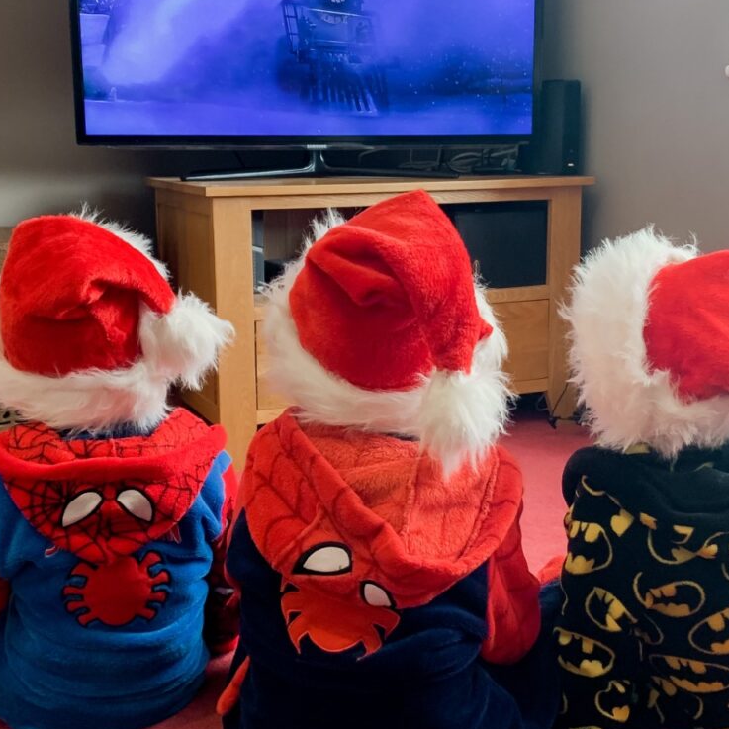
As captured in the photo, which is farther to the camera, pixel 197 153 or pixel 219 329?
pixel 197 153

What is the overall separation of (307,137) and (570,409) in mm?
931

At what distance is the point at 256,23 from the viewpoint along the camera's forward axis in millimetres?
2428

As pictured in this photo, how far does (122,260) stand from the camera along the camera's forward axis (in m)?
1.11

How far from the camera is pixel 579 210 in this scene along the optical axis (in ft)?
8.32

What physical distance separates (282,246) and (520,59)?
29.7 inches

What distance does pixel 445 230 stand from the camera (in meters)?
0.95

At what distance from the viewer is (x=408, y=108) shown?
2553 millimetres

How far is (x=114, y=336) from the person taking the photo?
43.2 inches

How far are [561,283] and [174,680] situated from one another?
62.4 inches

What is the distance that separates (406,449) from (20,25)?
2125 mm

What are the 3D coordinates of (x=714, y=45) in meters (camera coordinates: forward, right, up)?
(2.17, 0.74, 0.67)

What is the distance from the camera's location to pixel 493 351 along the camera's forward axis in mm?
1047

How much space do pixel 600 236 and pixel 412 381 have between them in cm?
174

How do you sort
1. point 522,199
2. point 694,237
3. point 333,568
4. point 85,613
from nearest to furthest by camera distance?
point 333,568 → point 85,613 → point 694,237 → point 522,199

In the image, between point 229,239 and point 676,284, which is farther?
point 229,239

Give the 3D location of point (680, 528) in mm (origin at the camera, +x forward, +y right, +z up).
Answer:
(1076, 328, -171)

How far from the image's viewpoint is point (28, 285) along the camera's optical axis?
42.6 inches

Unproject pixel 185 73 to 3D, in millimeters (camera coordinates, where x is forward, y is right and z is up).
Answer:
(2428, -423, 688)

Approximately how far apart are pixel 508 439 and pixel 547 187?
0.62m

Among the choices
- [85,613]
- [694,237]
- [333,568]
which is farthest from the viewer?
[694,237]

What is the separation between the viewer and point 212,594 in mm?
1366

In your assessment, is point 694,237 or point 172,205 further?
point 172,205
